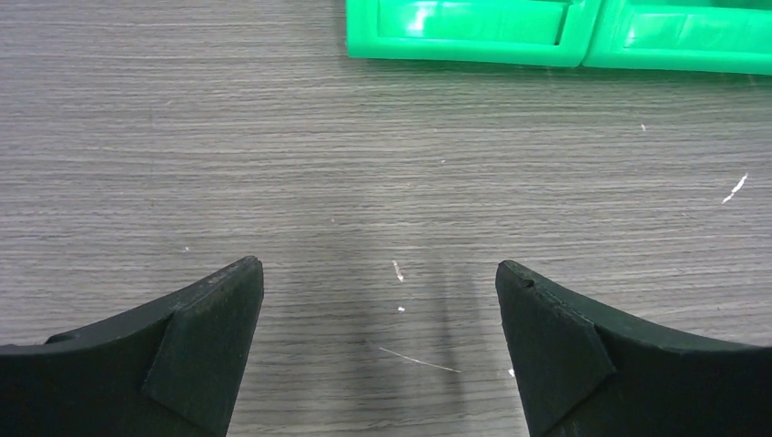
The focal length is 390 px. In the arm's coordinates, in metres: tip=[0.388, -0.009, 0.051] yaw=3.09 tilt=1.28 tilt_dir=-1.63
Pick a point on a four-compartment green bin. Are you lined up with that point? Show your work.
Four-compartment green bin: at (703, 35)
Going straight down, the gripper lands at: (378, 289)
Error right in the image: about 0.158 m
Error up in the image: about 0.116 m
Image right, in the arm's axes = (cos(yaw), sin(yaw)) = (cos(3.09), sin(3.09)) = (-0.999, 0.052)
Image up, in the arm's axes = (-sin(yaw), cos(yaw)) = (-0.052, -0.999)
Move = error right * image right + error up * image up = 0.158 * (-0.999, 0.052) + 0.116 * (-0.052, -0.999) = (-0.164, -0.108) m
Goal = tip + move = (0.388, -0.009) + (-0.164, -0.108) = (0.224, -0.117) m
Distance to move = sqrt((-0.164)^2 + (-0.108)^2) = 0.196 m
Lined up (within 0.02 m)? 0.196 >= 0.02, so no
